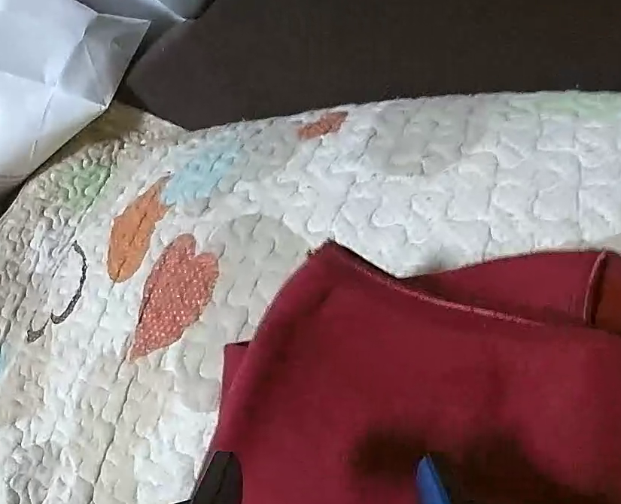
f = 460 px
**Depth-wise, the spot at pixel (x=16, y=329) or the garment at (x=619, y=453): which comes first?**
The garment at (x=619, y=453).

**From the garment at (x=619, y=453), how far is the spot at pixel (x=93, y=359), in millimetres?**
359 mm.

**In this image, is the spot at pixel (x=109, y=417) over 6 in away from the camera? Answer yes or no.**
Yes.

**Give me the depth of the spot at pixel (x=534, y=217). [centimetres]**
19.7 cm.

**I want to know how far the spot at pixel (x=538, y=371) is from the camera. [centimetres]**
13.1 cm.

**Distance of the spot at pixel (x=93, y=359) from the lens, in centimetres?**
34.2 cm.

